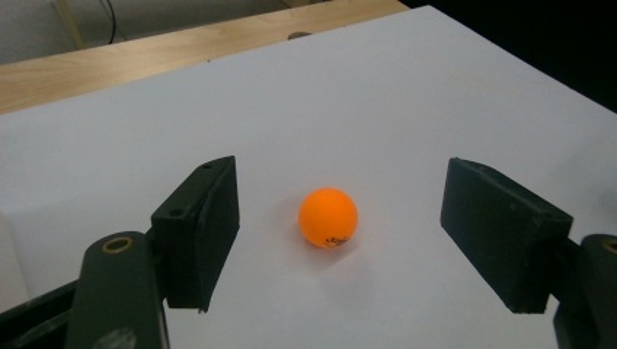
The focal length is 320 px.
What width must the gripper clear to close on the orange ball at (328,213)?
3.7 cm
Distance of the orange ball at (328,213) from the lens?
20.0 cm
